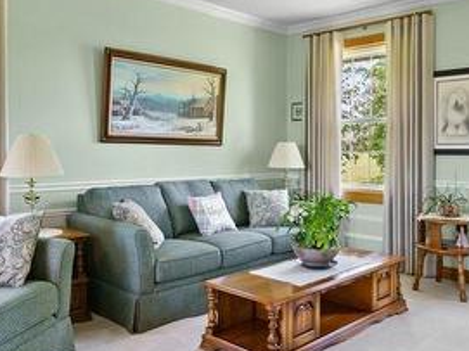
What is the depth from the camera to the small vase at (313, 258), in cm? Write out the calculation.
Edge pixels: (293, 250), (338, 252)
Real span across the view ≈ 28.8 cm
Span in the image = √((338 − 293)² + (252 − 250)²) = 45 px
Focal length ≈ 480 px
Distance = focal length × real span ÷ span in the image = 480 × 28.8 ÷ 45 = 307.2 cm
